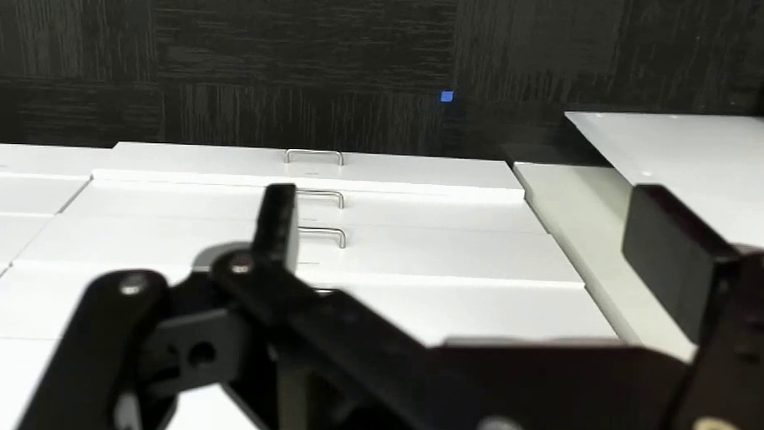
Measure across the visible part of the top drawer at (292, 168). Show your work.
True span ≈ 77.1 cm
Edges: (104, 159), (516, 180)
Span in the image = √((516 - 104)² + (180 - 159)²) = 413 px
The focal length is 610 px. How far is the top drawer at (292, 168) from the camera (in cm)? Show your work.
Depth = focal length · true span / span in the image = 610 · 77.1 / 413 = 113.9 cm
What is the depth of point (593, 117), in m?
1.324
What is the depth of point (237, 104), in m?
1.327
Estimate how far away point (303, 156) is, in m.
1.209
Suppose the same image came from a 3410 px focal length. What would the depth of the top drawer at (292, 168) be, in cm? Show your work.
Depth = focal length · true span / span in the image = 3410 · 77.1 / 413 = 636.6 cm
